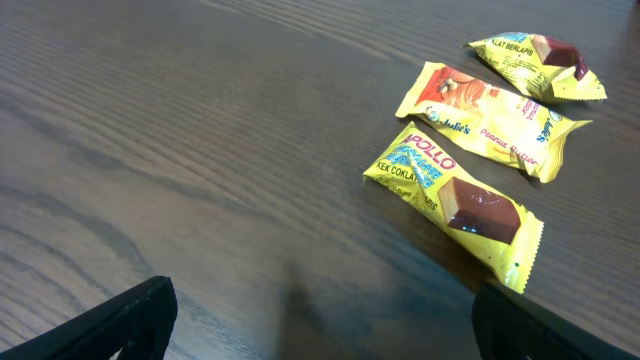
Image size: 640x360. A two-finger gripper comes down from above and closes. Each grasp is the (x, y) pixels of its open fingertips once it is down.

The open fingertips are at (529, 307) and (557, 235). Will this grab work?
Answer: No

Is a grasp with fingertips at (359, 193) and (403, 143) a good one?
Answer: No

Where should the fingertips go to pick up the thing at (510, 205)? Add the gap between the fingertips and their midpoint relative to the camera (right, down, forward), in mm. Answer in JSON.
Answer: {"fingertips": [[421, 267], [474, 171]], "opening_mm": 80, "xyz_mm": [79, 22, 200]}

